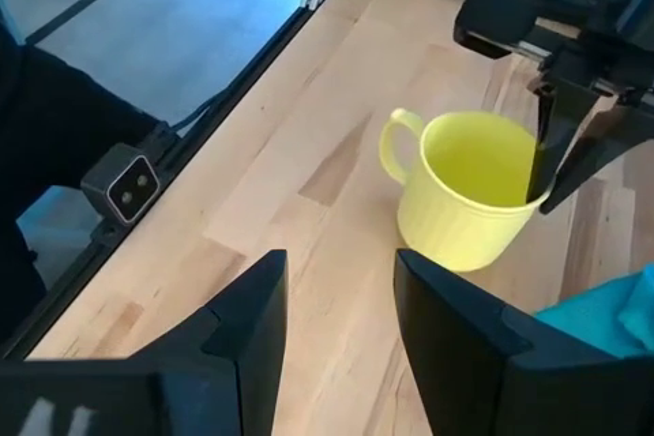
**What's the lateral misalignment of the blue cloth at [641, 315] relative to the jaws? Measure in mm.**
212 mm right

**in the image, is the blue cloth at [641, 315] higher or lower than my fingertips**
Lower

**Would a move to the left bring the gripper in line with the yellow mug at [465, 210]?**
Nope

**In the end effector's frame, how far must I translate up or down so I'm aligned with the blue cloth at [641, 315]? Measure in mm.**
123 mm down

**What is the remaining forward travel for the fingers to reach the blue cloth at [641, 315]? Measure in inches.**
Roughly 5.8 in

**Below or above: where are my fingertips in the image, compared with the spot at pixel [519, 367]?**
Above

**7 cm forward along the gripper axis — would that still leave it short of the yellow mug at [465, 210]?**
Yep

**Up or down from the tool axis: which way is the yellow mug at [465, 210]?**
Down

